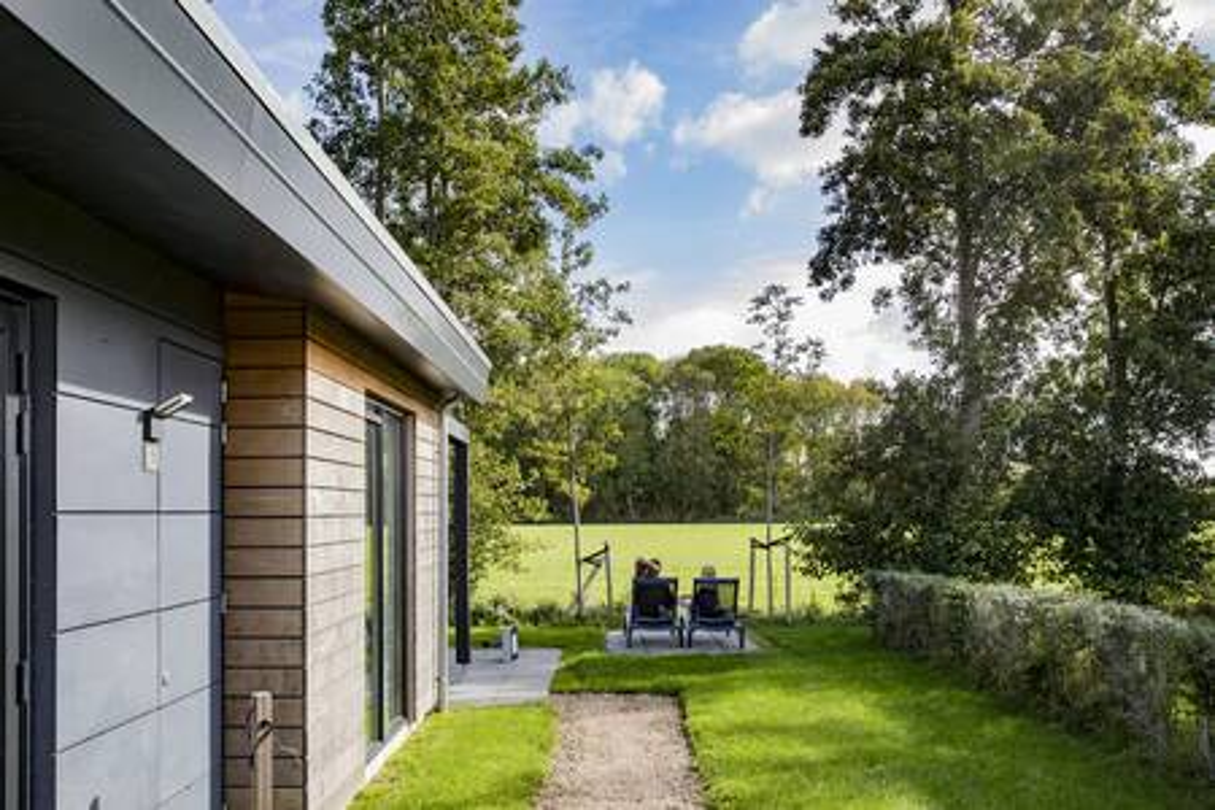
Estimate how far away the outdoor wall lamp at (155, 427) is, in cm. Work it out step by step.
Edges: (185, 392), (144, 470)
True span ≈ 31.2 cm
Span in the image = √((185 − 144)² + (470 − 392)²) = 88 px
Focal length ≈ 1220 px
Depth = focal length × true span / span in the image = 1220 × 31.2 / 88 = 432.5 cm
